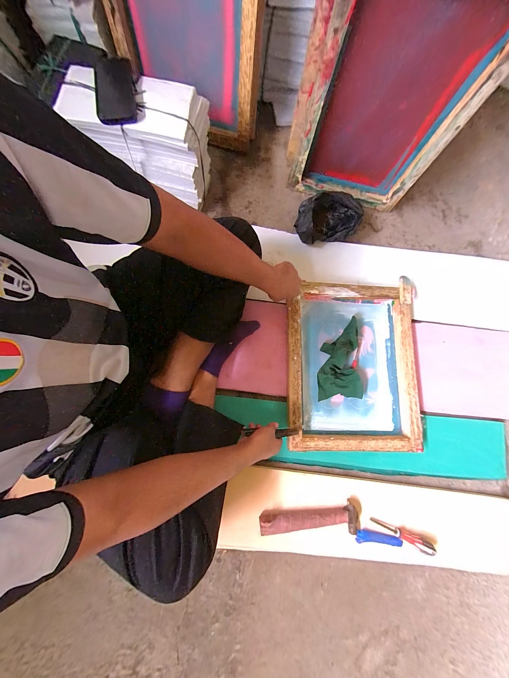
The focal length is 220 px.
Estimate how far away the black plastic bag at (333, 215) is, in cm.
69.9
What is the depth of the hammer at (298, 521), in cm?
59.5
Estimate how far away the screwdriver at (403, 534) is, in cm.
60.4
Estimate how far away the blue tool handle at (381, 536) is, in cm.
60.5
